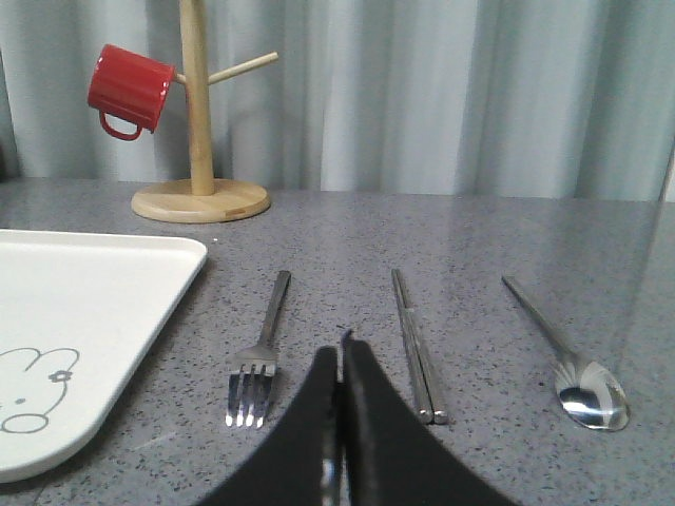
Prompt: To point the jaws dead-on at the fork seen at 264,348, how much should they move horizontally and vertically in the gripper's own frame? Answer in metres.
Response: 0.046m left; 0.099m down

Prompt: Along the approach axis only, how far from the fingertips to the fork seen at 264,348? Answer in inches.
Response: 6.7in

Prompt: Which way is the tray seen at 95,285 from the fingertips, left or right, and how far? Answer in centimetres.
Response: 18.1cm left

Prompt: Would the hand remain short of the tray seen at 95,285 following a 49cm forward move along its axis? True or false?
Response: false

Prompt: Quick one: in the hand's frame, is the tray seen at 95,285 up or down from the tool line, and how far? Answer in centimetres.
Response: 9.5cm down

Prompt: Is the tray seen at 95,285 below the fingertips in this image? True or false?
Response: false

